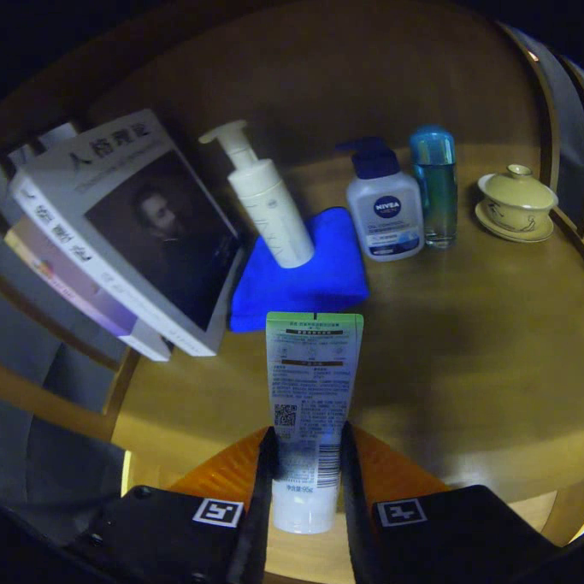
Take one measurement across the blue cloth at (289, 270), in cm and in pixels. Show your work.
Actual size ≈ 12.4 cm
Edge pixels: (239, 283), (360, 253)
Size in the image = √((360 - 239)² + (283 - 253)²) = 125 px
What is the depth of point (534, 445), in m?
0.12
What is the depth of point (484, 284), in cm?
21.5
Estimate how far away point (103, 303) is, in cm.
20.5
